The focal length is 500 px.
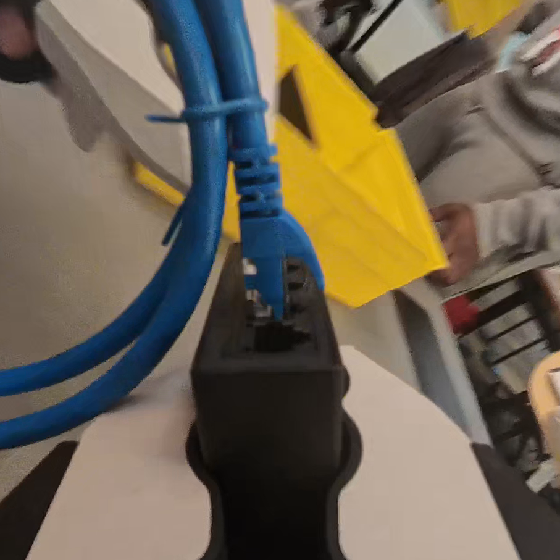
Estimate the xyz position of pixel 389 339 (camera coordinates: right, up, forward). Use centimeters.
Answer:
(12.6, -7.6, 57.8)

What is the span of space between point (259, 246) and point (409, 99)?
0.929 meters

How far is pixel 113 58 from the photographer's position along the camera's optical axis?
142 millimetres

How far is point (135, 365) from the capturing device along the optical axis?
0.307 ft

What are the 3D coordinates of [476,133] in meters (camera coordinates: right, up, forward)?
(0.337, 0.234, 0.943)

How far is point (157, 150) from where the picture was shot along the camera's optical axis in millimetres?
147

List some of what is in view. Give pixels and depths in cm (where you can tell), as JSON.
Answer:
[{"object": "bin", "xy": [353, 178]}, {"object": "black switch", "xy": [266, 376], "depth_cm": 7.7}]

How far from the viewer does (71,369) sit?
99mm

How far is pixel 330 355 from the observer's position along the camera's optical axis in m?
0.080

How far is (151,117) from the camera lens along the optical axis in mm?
142

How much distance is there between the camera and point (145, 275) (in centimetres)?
32.9

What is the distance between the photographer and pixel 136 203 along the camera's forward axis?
0.367 metres
